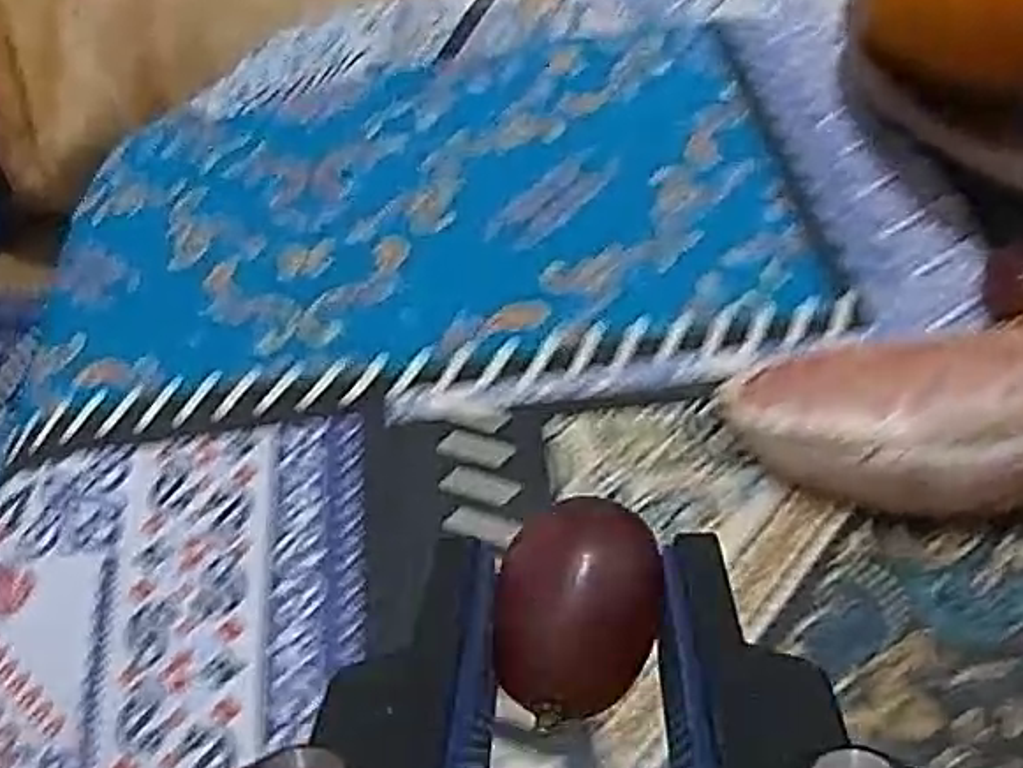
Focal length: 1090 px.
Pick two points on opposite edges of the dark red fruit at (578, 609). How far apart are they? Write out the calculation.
True size ≈ 2.5 cm
Endpoints: (578, 497), (578, 721)
Size in the image = 721 − 497 = 224 px
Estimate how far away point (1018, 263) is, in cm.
24.0
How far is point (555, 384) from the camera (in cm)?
23.7
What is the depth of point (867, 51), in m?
0.301
